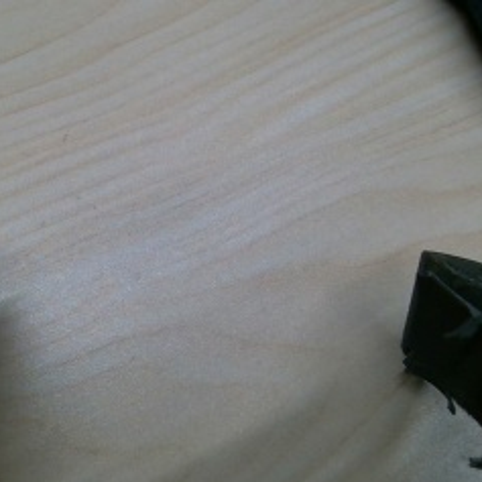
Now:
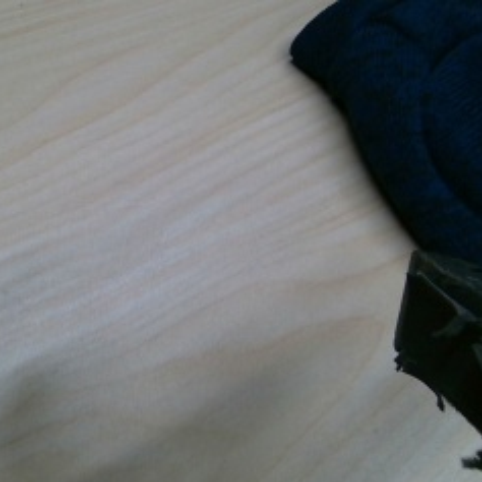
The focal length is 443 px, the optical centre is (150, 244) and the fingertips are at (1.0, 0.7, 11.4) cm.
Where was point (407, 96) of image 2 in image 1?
out of view
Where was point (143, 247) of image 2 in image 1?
[230, 151]
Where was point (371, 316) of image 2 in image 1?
out of view
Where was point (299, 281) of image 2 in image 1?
[415, 190]
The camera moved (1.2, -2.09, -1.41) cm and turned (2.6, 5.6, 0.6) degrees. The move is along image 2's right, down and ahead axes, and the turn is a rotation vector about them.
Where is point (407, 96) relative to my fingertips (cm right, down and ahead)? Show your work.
In image 1: out of view, so can't triangulate
Estimated depth ≈ 14.5 cm
Right of the camera = (x - centre x) * depth / focal length = (407 - 150) * 14.5 / 443 = 8.4 cm
Down from the camera = (y - centre y) * depth / focal length = (96 - 244) * 14.5 / 443 = -4.8 cm
From the fingertips = (right, down, depth) - fingertips = (8.4, -4.8, 14.5) - (1.0, 0.7, 11.4) = (7.4, -5.5, 3.1) cm
Would the fingertips close on that exact spot? no
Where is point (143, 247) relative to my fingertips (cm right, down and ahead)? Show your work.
In image 1: (230, 151)
Lens distortion: small
With the camera's turn undone = (230, 151) rotated by (-2.6, -5.6, -0.6) degrees = (185, 172)
Parallax in y = 172 - 247 = -75 px
Pixels from centre = 172 - 244 = -72 px
Depth = (focal length * move down - pixels from centre * move ahead) / parallax = (443 * (-2.09) - (-72) * (-1.41)) / (-75) = (-925.87 - 101.52) / (-75) = -1027.39 / (-75) = 13.7 cm
Right of the camera = (x - centre x) * depth / focal length = (143 - 150) * 13.7 / 443 = -0.2 cm
Down from the camera = (y - centre y) * depth / focal length = (247 - 244) * 13.7 / 443 = 0.1 cm
From the fingertips = (right, down, depth) - fingertips = (-0.2, 0.1, 13.7) - (1.0, 0.7, 11.4) = (-1.2, -0.6, 2.3) cm
Would the fingertips close on that exact spot? no
